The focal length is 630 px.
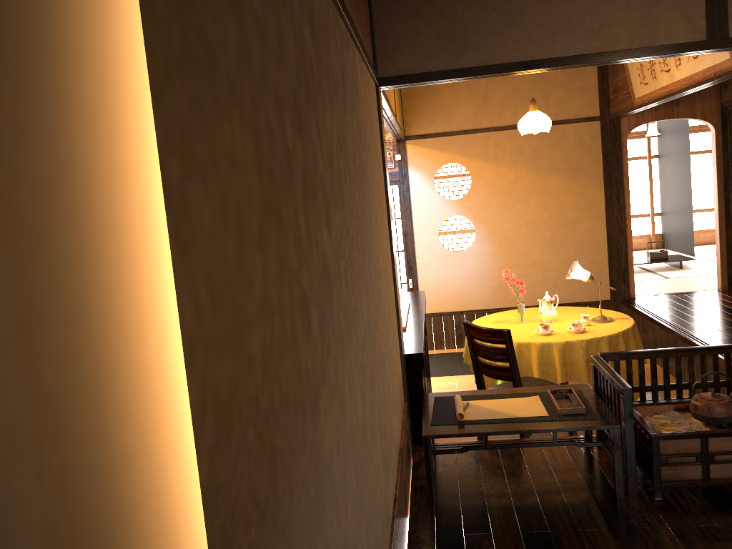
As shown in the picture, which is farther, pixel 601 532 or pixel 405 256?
pixel 405 256

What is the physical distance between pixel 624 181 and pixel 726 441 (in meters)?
4.75

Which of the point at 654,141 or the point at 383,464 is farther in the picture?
the point at 654,141

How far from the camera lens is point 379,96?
3.27 meters

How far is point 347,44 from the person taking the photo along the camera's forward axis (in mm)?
2095

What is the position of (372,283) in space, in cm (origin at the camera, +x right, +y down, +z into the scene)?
(2, 10, 223)

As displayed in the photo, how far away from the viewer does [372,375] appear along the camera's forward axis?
2006 mm

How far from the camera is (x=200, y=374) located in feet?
1.92

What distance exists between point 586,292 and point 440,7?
15.6ft

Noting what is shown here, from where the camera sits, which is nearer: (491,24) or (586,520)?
(586,520)

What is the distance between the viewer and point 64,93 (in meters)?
0.51

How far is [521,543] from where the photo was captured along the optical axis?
2546 mm

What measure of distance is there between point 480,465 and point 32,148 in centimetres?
316

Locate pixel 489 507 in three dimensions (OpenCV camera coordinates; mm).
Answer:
(555, 1132, 2851)

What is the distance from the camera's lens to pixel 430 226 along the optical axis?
7.26 meters

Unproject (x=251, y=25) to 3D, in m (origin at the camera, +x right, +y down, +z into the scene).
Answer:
(-0.16, -0.32, 0.88)

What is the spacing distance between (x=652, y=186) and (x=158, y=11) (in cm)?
1166

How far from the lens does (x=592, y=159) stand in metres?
7.01

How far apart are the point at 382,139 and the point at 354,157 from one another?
131 cm

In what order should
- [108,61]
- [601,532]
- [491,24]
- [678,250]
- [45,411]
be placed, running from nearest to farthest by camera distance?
[45,411]
[108,61]
[601,532]
[491,24]
[678,250]

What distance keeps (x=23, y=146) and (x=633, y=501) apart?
2.97 metres

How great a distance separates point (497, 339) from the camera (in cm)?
407

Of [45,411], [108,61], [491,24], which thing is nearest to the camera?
[45,411]
